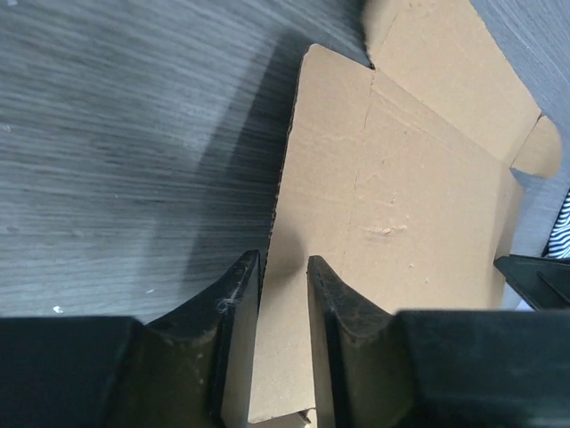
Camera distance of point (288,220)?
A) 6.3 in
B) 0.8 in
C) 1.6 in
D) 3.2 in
A) 6.3 in
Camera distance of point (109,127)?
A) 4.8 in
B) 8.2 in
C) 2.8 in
A) 4.8 in
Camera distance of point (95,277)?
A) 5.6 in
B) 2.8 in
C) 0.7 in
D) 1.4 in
A) 5.6 in
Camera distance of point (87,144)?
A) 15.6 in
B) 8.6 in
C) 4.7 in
C) 4.7 in
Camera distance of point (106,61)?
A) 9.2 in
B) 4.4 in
B) 4.4 in
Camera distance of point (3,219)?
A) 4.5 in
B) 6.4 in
A) 4.5 in
